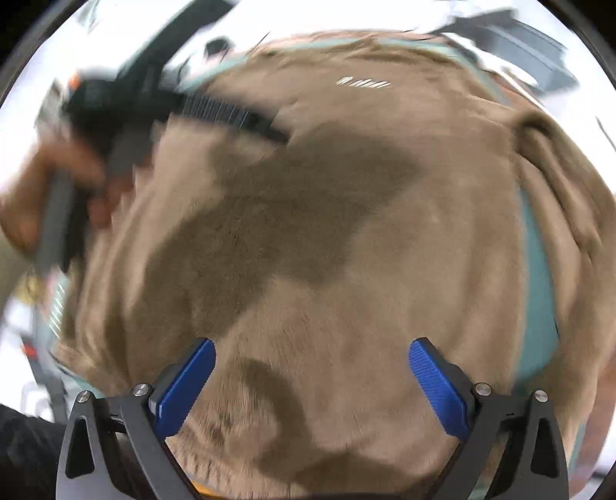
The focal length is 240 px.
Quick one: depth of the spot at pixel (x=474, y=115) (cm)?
15.9 centimetres

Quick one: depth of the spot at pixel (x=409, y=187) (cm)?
15.5 centimetres

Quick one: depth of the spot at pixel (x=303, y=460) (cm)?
10.8 centimetres

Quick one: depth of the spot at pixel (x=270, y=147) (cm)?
20.1 centimetres

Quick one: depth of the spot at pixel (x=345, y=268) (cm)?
14.5 centimetres

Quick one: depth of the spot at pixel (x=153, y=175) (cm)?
23.7 centimetres

